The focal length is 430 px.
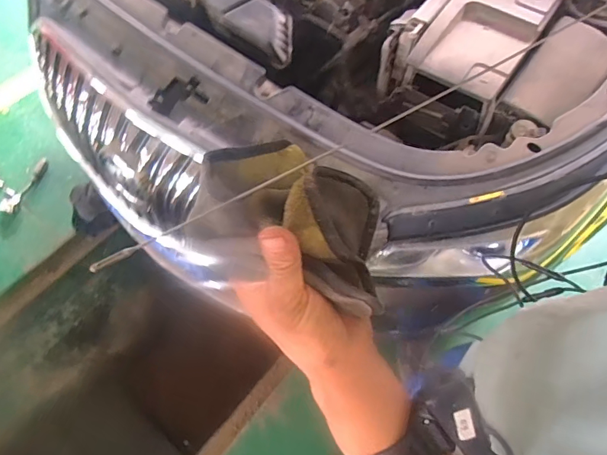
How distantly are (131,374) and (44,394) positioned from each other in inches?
15.93

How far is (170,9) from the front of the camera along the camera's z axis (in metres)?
1.014

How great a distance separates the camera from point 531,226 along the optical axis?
0.789 meters

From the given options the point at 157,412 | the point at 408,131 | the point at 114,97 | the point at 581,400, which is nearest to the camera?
the point at 581,400

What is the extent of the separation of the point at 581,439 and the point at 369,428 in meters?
0.133

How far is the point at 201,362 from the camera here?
2.333 m

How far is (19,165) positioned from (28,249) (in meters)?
0.341

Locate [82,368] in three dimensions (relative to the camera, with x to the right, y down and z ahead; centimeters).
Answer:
(-100.9, 64.2, 194.7)

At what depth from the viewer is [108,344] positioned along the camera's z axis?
79.64 inches

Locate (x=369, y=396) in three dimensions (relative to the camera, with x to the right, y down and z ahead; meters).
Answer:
(0.046, 0.118, 0.304)

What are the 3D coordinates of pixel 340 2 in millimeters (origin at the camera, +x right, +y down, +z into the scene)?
(88, -540, 1028)

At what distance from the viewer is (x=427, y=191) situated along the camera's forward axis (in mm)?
814

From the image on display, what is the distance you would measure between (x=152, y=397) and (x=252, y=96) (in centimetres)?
186.2

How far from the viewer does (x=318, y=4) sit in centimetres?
103.7

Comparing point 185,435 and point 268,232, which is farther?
point 185,435

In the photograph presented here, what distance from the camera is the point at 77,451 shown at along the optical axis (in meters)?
1.917

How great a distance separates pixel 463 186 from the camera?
0.808 m

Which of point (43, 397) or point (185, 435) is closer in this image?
point (43, 397)

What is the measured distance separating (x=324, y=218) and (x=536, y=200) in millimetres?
647

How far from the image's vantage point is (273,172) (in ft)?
1.041

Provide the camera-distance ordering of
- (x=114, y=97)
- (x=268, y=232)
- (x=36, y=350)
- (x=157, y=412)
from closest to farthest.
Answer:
1. (x=268, y=232)
2. (x=114, y=97)
3. (x=36, y=350)
4. (x=157, y=412)

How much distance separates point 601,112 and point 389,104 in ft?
1.350

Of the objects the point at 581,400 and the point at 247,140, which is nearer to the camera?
the point at 581,400
